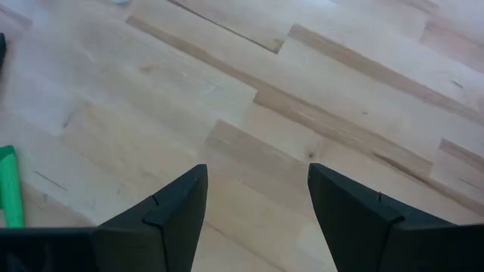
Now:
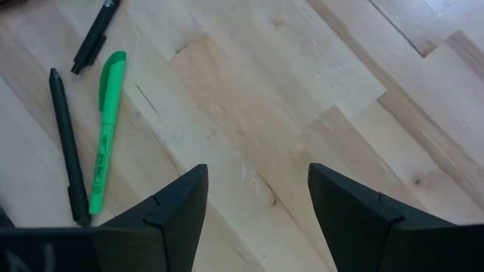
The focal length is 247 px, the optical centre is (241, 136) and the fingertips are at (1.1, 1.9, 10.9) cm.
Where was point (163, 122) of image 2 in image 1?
[70, 194]
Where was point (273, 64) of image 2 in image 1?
[155, 105]
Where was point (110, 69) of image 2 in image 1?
[1, 165]
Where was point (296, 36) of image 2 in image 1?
[167, 74]
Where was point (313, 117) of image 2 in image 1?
[204, 136]
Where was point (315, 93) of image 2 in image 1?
[199, 115]
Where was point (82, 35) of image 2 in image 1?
out of view
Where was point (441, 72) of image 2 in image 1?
[294, 60]
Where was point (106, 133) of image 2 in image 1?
[14, 226]
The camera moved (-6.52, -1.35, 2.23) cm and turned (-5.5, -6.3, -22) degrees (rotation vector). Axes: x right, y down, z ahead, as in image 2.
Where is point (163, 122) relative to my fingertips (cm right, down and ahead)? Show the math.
Same point in image 1: (70, 194)
Lens distortion: small
Without the rotation = (70, 194) rotated by (5.5, 6.3, 22) degrees = (104, 109)
Shift in x = 104 − 163 = -59 px
Pixels from centre = 104 − 241 = -137 px
Depth = (focal length × move right − pixels from centre × move ahead) / shift = (247 × (-6.52) − (-137) × 2.23) / (-59) = (-1610.44 − (-305.51)) / (-59) = -1304.93 / (-59) = 22.1 cm
Right of the camera = (x − centre x) × depth / focal length = (163 − 241) × 22.1 / 247 = -7.0 cm
Down from the camera = (y − centre y) × depth / focal length = (122 − 136) × 22.1 / 247 = -1.3 cm
From the fingertips = (right, down, depth) − fingertips = (-7.0, -1.3, 22.1) − (1.1, 1.9, 10.9) = (-8.1, -3.2, 11.2) cm
Would closing now pinch that exact spot? no
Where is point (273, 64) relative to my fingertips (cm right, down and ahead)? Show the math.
Same point in image 1: (155, 105)
Lens distortion: small
Without the rotation = (155, 105) rotated by (5.5, 6.3, 22) degrees = (204, 57)
Shift in x = 204 − 273 = -69 px
Pixels from centre = 204 − 241 = -37 px
Depth = (focal length × move right − pixels from centre × move ahead) / shift = (247 × (-6.52) − (-37) × 2.23) / (-69) = (-1610.44 − (-82.51)) / (-69) = -1527.93 / (-69) = 22.1 cm
Right of the camera = (x − centre x) × depth / focal length = (273 − 241) × 22.1 / 247 = 2.9 cm
Down from the camera = (y − centre y) × depth / focal length = (64 − 136) × 22.1 / 247 = -6.4 cm
From the fingertips = (right, down, depth) − fingertips = (2.9, -6.4, 22.1) − (1.1, 1.9, 10.9) = (1.8, -8.3, 11.2) cm
Would closing now pinch that exact spot? no
